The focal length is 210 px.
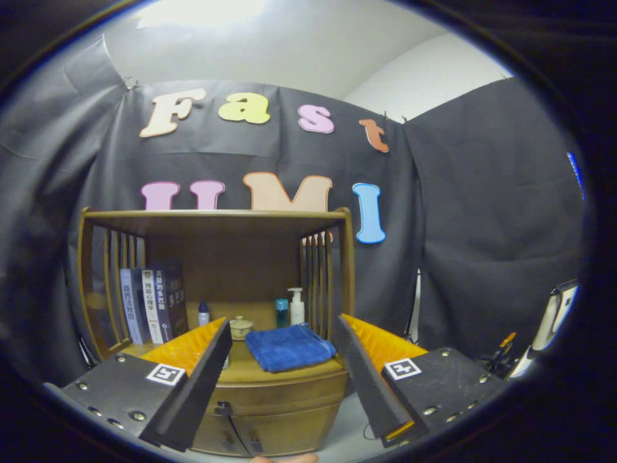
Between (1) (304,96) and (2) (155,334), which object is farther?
(1) (304,96)

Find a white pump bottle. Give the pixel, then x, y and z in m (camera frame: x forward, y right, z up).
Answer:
(295,306), at (0.597, -0.034, -0.258)

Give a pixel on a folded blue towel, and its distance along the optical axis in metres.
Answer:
(290, 346), 0.403 metres

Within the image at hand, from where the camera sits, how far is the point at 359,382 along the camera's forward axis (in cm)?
7.6

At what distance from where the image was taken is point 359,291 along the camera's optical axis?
835 mm

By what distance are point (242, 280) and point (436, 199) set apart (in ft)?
3.489

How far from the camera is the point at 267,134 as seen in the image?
2.546 ft

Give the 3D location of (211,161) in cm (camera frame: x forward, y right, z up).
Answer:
(67.4, -34.6, 30.2)

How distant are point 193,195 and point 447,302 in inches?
50.94

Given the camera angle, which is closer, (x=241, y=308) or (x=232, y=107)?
(x=241, y=308)

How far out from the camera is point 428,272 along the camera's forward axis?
0.987 m

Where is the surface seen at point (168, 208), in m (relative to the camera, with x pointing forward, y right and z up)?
(0.597, -0.472, 0.096)

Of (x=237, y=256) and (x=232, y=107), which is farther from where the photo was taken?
(x=232, y=107)

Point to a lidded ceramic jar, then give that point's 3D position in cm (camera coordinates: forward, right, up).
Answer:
[240, 327], at (50.6, -18.2, -30.7)

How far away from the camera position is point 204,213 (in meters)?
0.330

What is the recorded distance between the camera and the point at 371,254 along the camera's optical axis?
2.905ft

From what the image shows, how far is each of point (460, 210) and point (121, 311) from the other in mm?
1419

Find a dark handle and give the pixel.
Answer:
(222,408)

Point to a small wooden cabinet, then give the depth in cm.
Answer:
[278,393], 28.5 cm

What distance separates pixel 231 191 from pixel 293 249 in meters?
0.321

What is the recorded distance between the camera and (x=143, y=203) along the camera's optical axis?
22.26 inches

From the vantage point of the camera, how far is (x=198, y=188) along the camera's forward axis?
646 millimetres

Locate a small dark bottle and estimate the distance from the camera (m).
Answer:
(203, 314), 0.500 m
